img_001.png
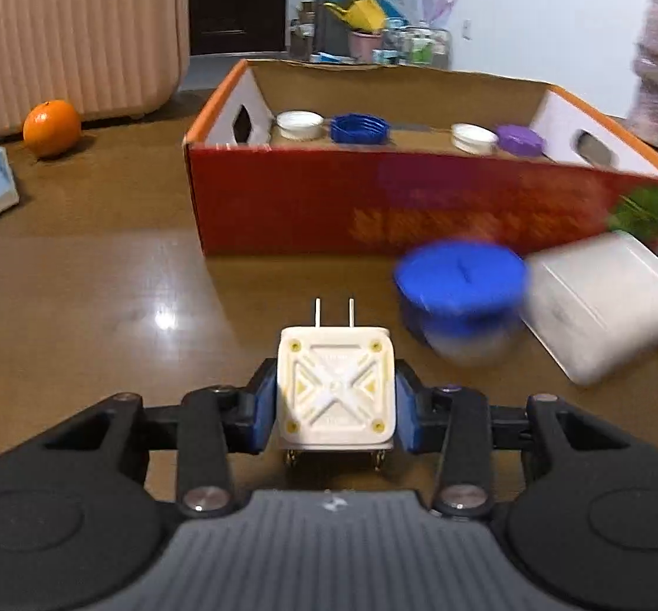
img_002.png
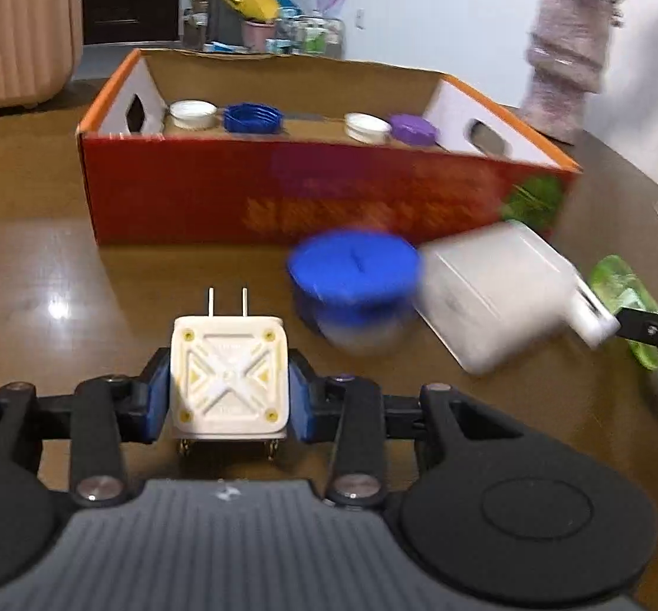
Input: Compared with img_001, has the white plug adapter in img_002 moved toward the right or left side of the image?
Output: Left
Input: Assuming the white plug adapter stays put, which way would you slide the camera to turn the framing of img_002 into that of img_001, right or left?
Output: Left
